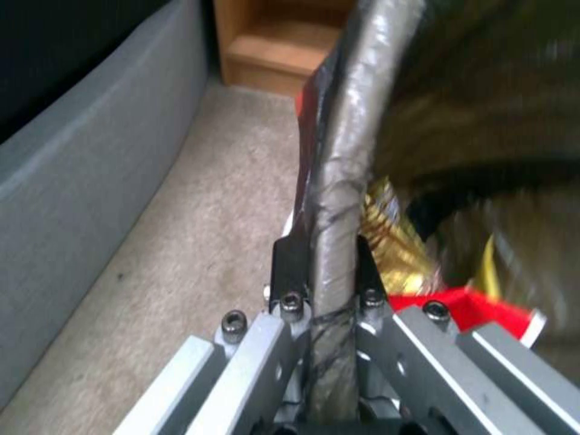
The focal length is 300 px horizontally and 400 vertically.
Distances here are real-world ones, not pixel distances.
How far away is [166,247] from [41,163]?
0.20m

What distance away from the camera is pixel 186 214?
528 mm

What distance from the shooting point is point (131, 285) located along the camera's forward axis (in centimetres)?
45.3

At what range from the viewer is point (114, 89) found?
1.368ft

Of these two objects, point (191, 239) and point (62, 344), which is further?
point (191, 239)

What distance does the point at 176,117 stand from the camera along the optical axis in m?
0.58

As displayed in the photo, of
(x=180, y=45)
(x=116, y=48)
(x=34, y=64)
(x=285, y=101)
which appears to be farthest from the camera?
(x=285, y=101)

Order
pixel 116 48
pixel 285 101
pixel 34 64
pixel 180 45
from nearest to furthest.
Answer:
pixel 34 64
pixel 116 48
pixel 180 45
pixel 285 101

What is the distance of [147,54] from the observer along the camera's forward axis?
0.47 metres

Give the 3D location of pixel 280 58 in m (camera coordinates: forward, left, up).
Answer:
(0.686, 0.016, 0.284)

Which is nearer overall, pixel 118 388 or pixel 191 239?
pixel 118 388

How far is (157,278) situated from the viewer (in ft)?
1.52

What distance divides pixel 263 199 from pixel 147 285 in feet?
0.73

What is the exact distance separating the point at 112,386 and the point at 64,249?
147mm

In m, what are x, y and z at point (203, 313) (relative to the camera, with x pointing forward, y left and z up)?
(0.435, 0.123, -0.102)

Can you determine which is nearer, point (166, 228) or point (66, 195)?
point (66, 195)

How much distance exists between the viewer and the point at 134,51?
462mm

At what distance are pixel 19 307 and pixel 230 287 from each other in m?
0.25

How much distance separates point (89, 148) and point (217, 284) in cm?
22.4

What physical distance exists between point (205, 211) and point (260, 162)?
13.7cm

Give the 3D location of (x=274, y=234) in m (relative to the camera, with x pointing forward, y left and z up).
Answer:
(0.512, 0.022, -0.017)

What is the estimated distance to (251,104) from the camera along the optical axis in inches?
27.62

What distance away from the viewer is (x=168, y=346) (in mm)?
410
